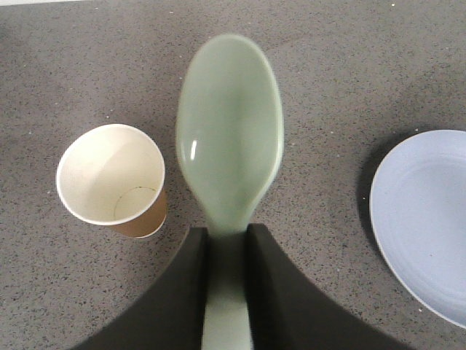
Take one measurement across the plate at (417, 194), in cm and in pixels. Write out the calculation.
Actual span ≈ 18.7 cm
Edge pixels: (417, 134), (417, 299)
Apparent span = 299 − 134 = 165 px
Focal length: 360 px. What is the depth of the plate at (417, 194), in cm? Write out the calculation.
Distance = focal length × actual span / apparent span = 360 × 18.7 / 165 = 40.8 cm
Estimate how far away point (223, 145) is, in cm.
12.1
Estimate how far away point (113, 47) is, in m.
0.52
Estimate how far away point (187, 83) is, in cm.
12.6
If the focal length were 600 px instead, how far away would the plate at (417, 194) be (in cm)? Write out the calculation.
Distance = focal length × actual span / apparent span = 600 × 18.7 / 165 = 68.0 cm
